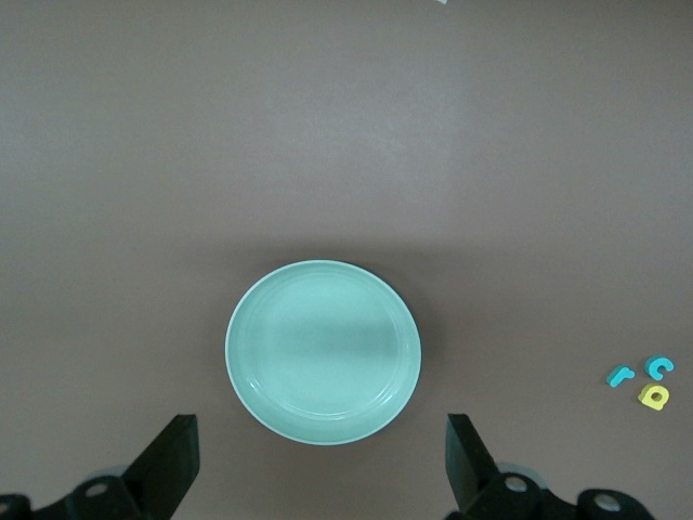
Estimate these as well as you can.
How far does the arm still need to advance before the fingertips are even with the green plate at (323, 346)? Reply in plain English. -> In the gripper's forward direction, the gap from the tips to the green plate at (323, 346) measures 27.5 cm.
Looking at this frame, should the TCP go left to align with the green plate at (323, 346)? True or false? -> true
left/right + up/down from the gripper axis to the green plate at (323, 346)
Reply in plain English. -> To center the green plate at (323, 346) on the tool axis, the gripper moves 1.8 cm left and 4.8 cm down.
